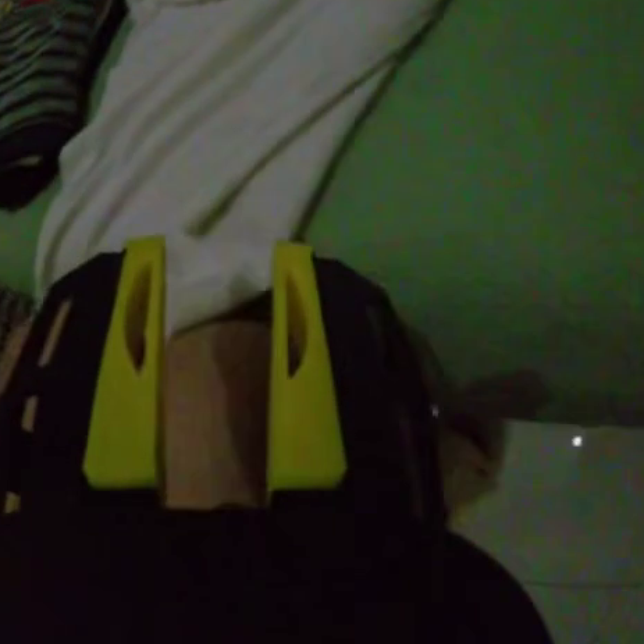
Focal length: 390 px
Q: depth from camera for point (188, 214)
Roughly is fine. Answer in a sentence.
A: Point (188, 214) has a depth from the camera of 30 centimeters.
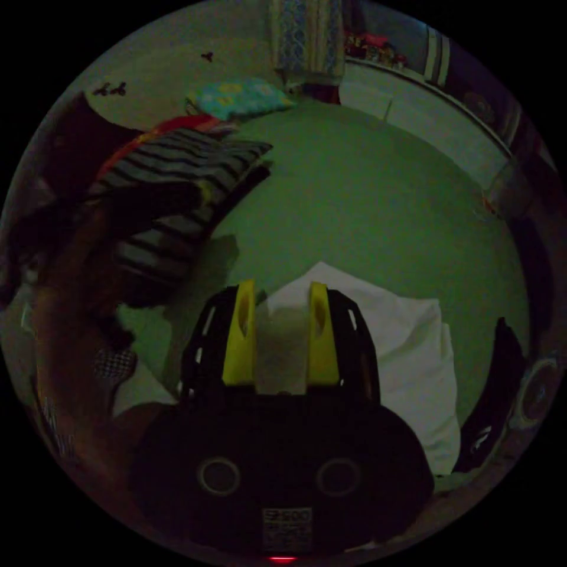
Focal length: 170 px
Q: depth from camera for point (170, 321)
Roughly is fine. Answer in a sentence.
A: Point (170, 321) has a depth from the camera of 25 centimeters.
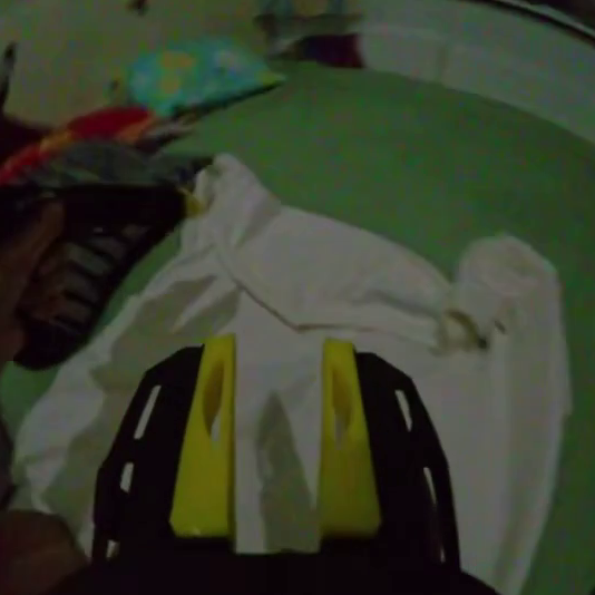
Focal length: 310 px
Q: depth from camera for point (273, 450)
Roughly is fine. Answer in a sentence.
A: Point (273, 450) has a depth from the camera of 29 centimeters.
